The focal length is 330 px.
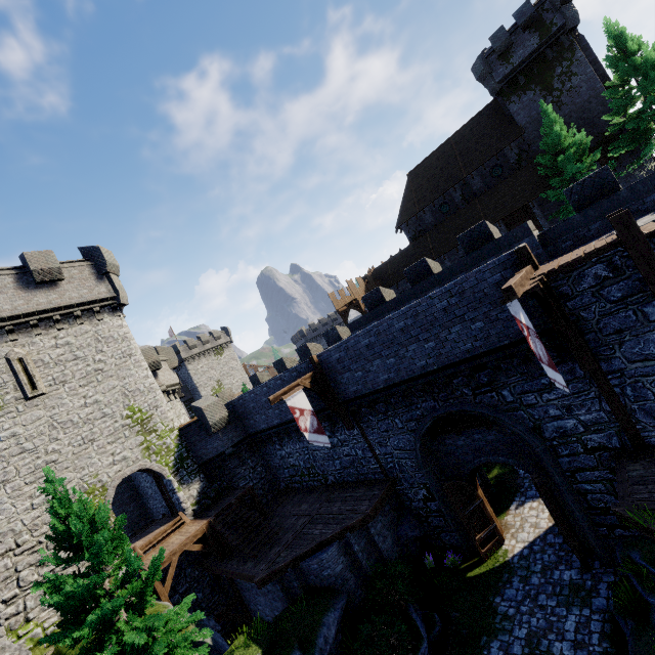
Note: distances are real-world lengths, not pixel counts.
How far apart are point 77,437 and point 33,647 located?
8.25 m

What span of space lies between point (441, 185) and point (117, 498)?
4175cm

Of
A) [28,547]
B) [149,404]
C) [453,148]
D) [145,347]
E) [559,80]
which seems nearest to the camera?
[28,547]

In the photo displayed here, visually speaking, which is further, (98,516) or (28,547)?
(28,547)

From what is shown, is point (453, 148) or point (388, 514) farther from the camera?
point (453, 148)

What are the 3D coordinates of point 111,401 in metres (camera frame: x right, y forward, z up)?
(-12.44, 18.83, -4.27)

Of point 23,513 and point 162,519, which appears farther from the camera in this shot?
point 162,519

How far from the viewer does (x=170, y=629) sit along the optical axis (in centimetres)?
1041

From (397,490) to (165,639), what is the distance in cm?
1044

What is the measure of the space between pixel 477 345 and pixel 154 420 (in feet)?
61.0

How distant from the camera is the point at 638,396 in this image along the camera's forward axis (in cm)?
937

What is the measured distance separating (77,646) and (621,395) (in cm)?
2107

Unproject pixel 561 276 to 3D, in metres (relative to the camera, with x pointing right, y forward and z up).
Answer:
(6.89, 9.65, 1.49)

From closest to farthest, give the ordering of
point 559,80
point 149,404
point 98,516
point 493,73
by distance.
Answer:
point 98,516 < point 149,404 < point 559,80 < point 493,73

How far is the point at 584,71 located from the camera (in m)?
27.5

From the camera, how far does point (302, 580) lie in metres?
13.8

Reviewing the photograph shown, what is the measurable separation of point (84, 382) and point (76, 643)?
41.2ft

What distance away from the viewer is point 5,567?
1382cm

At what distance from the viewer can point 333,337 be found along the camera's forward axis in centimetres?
2070

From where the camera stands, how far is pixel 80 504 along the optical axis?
10.5 m

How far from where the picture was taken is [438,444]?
1501cm

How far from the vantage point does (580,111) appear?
28312mm

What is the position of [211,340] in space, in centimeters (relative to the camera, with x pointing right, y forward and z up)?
(-2113, 5956, -233)
